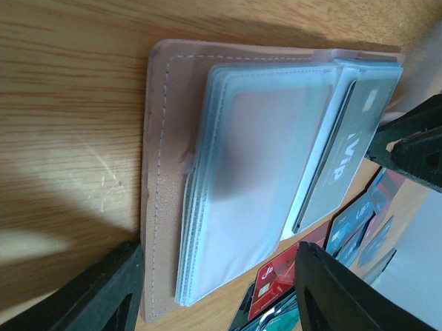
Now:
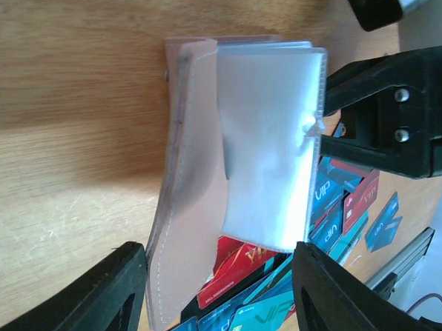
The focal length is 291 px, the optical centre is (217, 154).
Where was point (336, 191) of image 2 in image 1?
[369, 212]
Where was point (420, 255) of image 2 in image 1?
[380, 272]
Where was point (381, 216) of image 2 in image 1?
[377, 236]
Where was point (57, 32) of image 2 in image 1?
[274, 10]
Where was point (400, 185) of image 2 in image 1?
[398, 209]
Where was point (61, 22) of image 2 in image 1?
out of view
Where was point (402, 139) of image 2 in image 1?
out of view
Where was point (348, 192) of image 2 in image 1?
[374, 214]
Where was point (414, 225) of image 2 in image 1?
[388, 245]
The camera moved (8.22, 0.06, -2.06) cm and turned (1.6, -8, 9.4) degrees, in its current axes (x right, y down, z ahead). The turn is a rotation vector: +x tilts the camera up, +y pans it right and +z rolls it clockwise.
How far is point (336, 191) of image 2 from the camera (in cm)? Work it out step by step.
Same point in image 1: (369, 212)
Lens distortion: small
With the camera's turn undone = (369, 212) rotated by (-1.6, 8, -9.4) degrees = (435, 195)
Shift in x = 435 - 336 = 99 px
Pixels from centre = 435 - 217 = 218 px
Depth = (focal length * move right - pixels from centre * move ahead) / shift = (291 * 8.22 - 218 * (-2.06)) / 99 = (2392.02 - (-449.08)) / 99 = 2841.1 / 99 = 28.7 cm
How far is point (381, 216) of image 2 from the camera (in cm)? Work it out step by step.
Same point in image 1: (377, 236)
Lens distortion: small
With the camera's turn undone = (377, 236) rotated by (-1.6, 8, -9.4) degrees = (450, 220)
Shift in x = 450 - 381 = 69 px
Pixels from centre = 450 - 217 = 233 px
Depth = (focal length * move right - pixels from centre * move ahead) / shift = (291 * 8.22 - 233 * (-2.06)) / 69 = (2392.02 - (-479.98)) / 69 = 2872 / 69 = 41.6 cm
